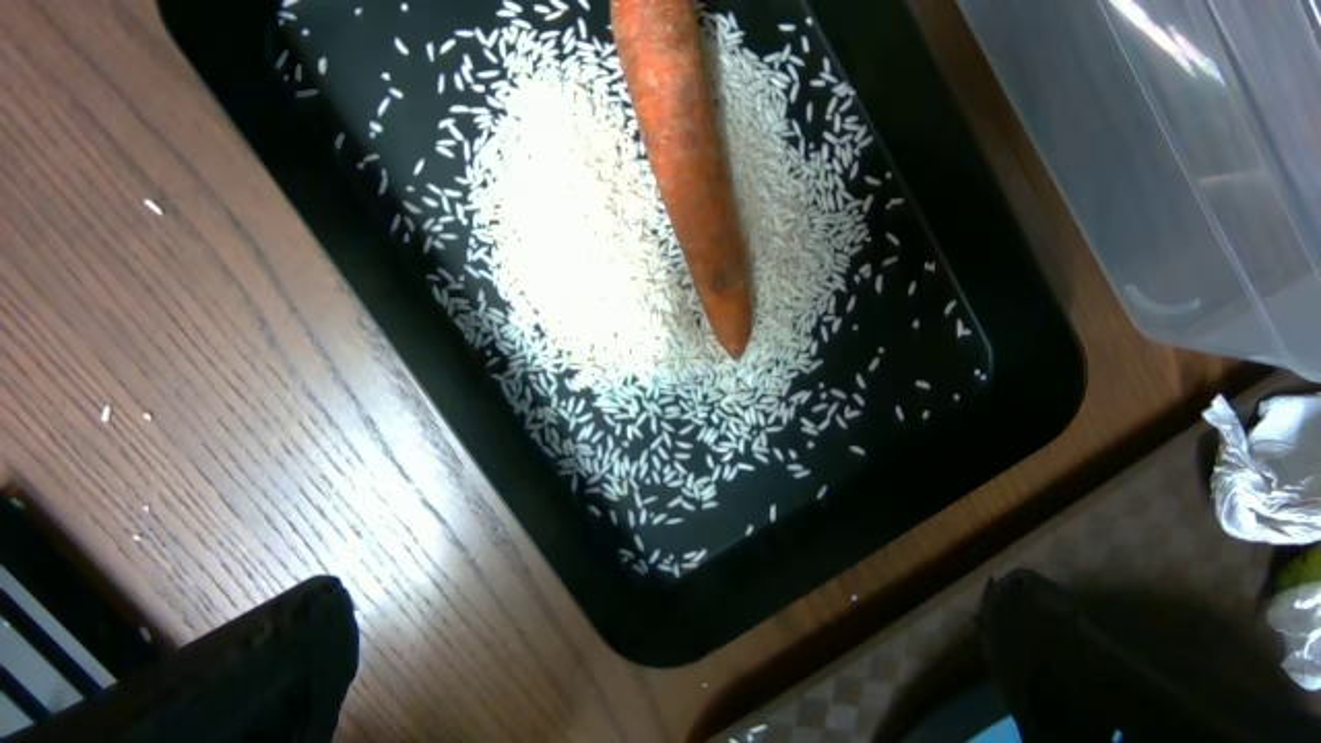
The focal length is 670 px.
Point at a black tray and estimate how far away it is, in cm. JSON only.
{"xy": [667, 618], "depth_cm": 25.2}
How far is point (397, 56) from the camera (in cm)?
22.5
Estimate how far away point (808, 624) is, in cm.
27.5
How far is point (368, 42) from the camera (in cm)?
22.4
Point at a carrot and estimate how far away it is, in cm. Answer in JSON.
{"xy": [657, 34], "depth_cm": 20.4}
